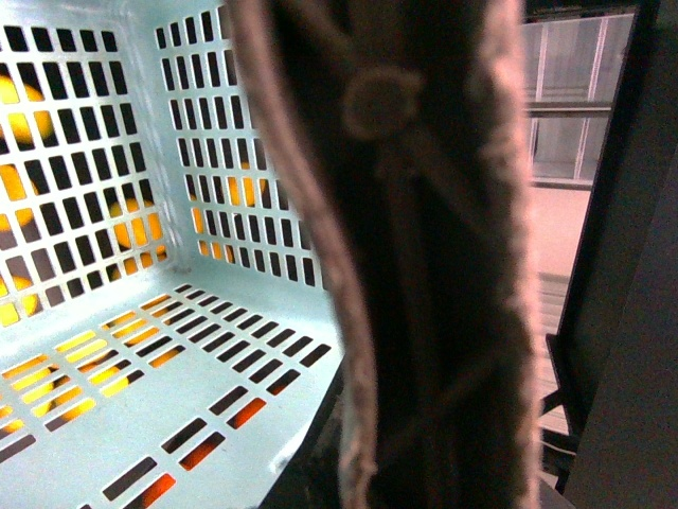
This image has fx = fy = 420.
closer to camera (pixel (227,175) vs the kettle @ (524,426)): Can't see any kettle.
line length the basket floor @ (127,425) to pixel (110,106): 0.205 m.
